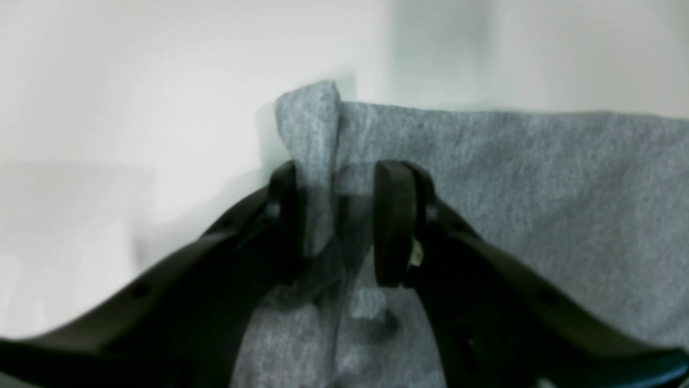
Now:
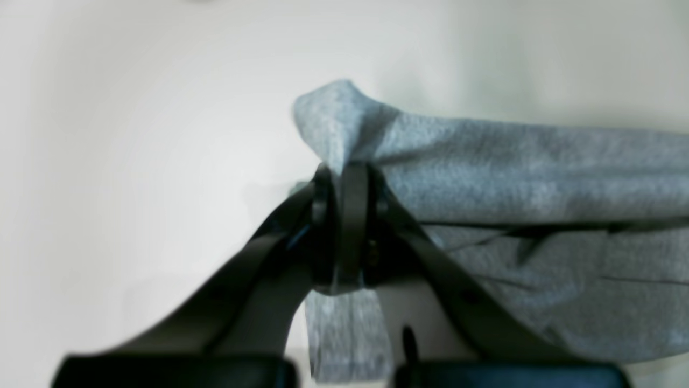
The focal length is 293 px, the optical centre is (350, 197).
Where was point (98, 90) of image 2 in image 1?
out of view
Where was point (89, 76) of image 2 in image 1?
out of view
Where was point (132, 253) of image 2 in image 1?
out of view
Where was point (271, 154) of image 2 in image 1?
[205, 67]
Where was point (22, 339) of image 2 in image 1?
out of view
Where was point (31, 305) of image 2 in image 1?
out of view
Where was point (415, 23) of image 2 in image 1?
out of view
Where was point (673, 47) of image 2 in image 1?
out of view
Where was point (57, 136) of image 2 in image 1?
out of view
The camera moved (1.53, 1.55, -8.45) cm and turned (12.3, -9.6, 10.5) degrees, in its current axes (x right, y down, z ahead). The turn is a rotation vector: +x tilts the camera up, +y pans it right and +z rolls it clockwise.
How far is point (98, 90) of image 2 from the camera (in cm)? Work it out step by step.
Same point in image 1: out of view, so can't triangulate
Depth ≈ 21.6 cm
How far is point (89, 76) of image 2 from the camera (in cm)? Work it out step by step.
Same point in image 1: out of view, so can't triangulate
Depth ≈ 21.7 cm
